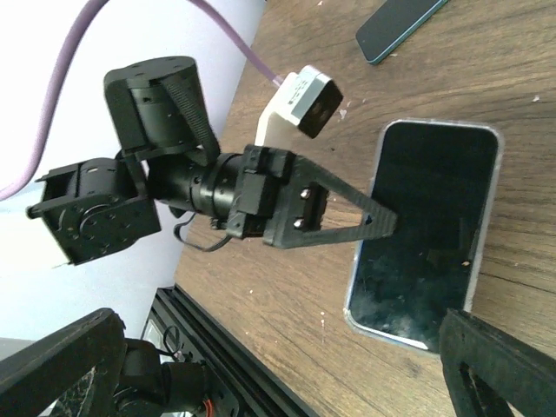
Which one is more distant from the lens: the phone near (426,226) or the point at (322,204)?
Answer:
The point at (322,204).
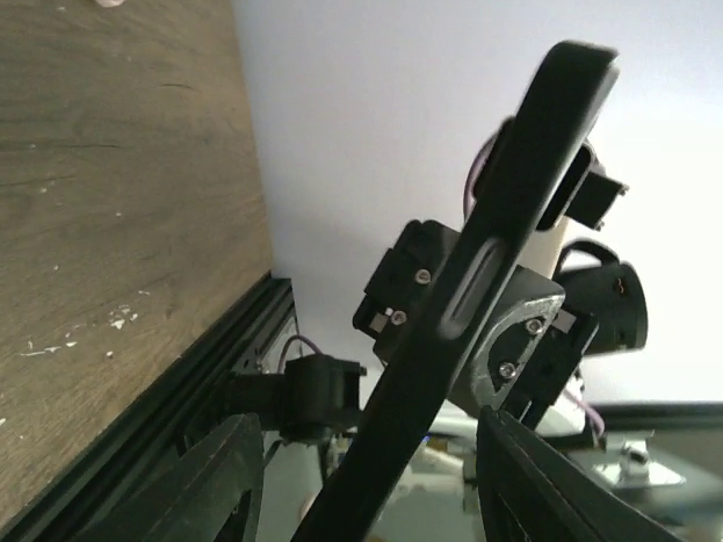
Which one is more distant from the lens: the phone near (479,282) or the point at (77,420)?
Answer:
The point at (77,420).
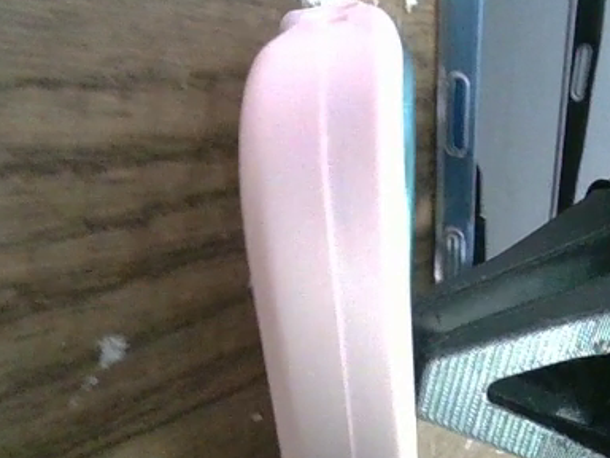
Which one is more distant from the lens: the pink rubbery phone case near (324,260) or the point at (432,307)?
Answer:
The point at (432,307).
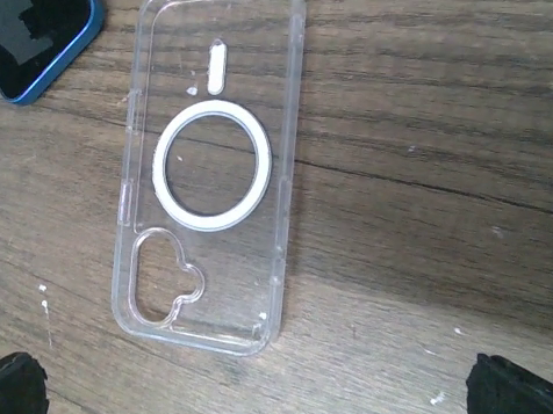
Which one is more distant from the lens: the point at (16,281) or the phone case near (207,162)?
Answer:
The point at (16,281).
